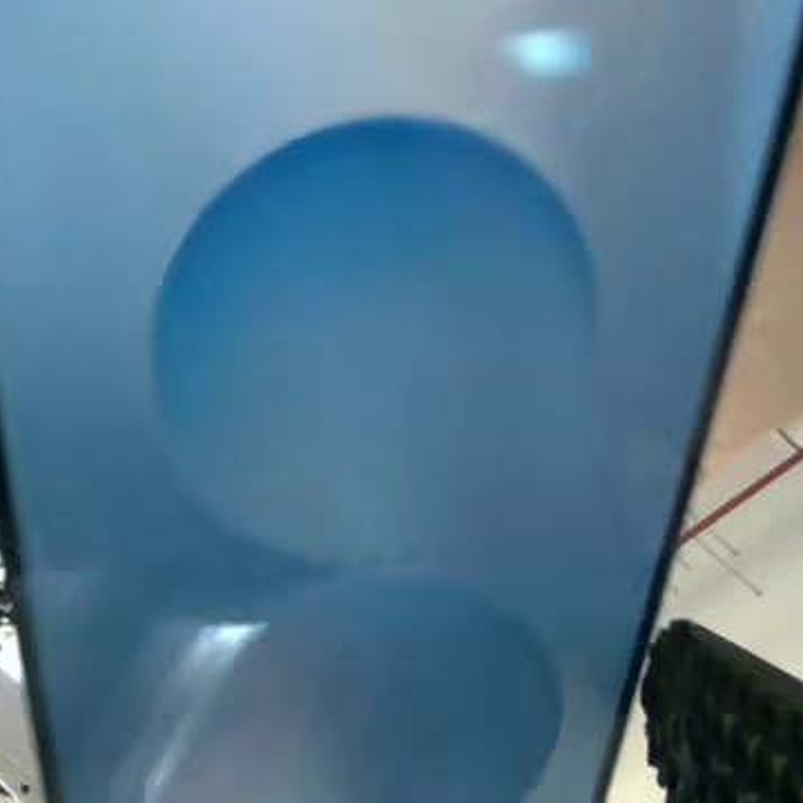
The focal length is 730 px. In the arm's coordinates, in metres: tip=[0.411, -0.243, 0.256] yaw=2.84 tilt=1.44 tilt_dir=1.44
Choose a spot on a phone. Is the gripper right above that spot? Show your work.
Phone: pixel (358, 226)
Where the gripper would land: (302, 659)
Gap right in the image ≈ 0.047 m
Gap up in the image ≈ 0.014 m
Image right, in the arm's axes = (cos(yaw), sin(yaw)) = (cos(2.84), sin(2.84)) = (-0.955, 0.297)
Image up, in the arm's axes = (-sin(yaw), cos(yaw)) = (-0.297, -0.955)
Move = gap right × image right + gap up × image up = 0.047 × (-0.955, 0.297) + 0.014 × (-0.297, -0.955) = (-0.049, 0.001) m
New position = tip + move = (0.411, -0.243) + (-0.049, 0.001) = (0.362, -0.242) m
Length of the move = √((-0.049)² + 0.001²) = 0.049 m
Lined up (within 0.02 m)? 0.049 ≥ 0.02, so no
